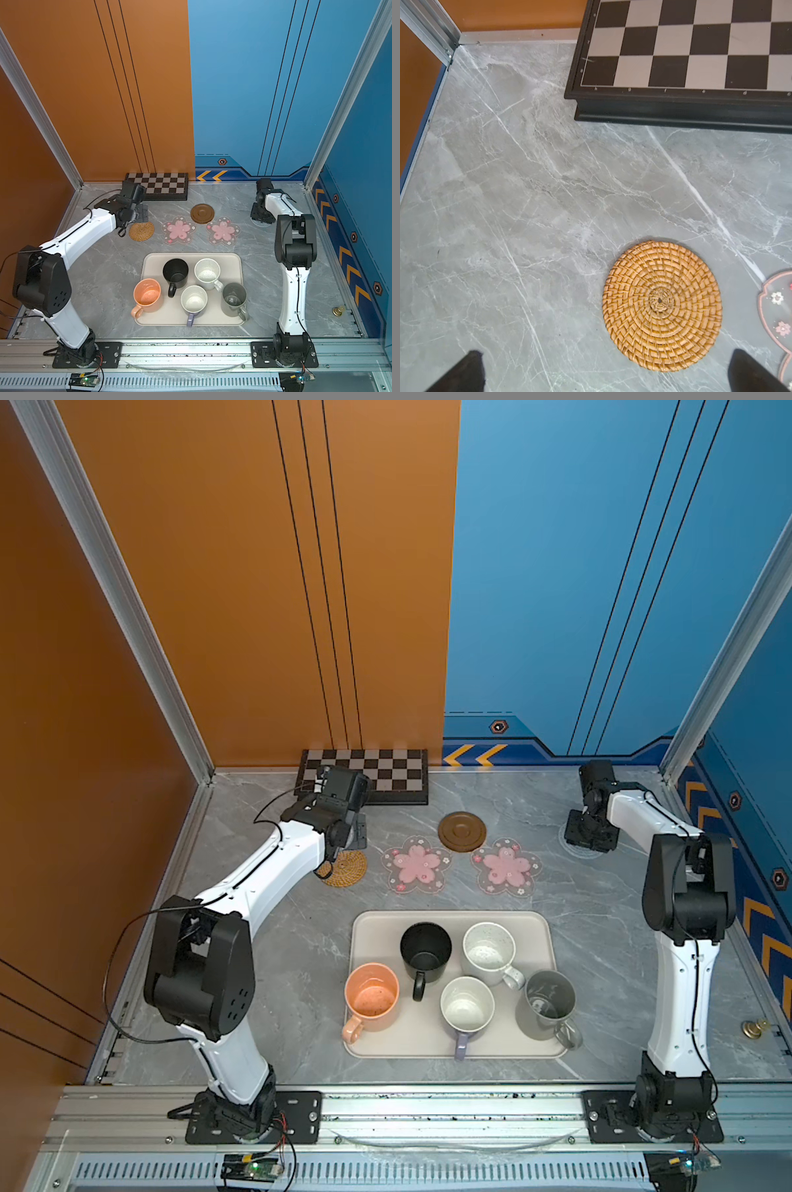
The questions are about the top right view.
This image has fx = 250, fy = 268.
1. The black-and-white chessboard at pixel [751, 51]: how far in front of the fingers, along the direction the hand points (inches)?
Something like 8.5 in.
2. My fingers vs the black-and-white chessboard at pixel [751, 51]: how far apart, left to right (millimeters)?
140 mm to the right, more or less.
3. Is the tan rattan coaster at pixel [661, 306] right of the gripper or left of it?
Right, I think.
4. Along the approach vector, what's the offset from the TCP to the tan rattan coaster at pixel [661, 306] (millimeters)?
I'd say 113 mm.
